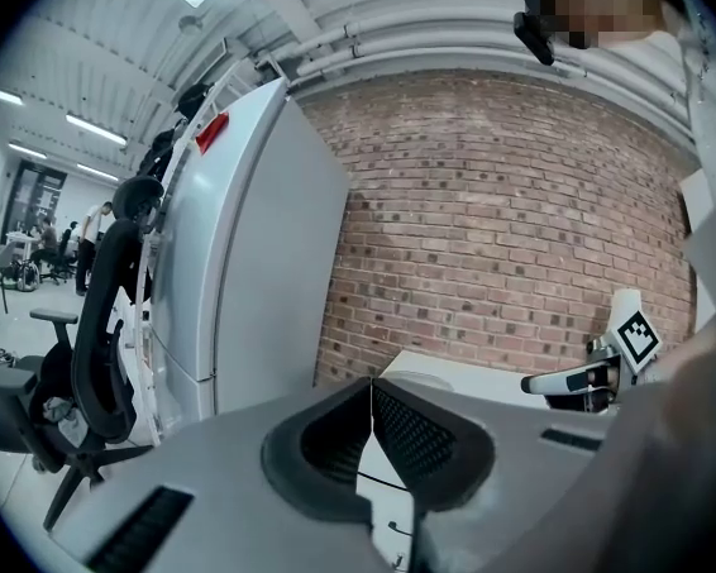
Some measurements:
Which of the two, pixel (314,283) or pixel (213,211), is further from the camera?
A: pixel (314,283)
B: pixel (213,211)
A: pixel (314,283)
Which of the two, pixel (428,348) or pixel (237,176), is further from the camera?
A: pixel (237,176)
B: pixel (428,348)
B: pixel (428,348)
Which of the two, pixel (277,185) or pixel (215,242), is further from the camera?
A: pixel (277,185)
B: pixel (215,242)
A: pixel (277,185)
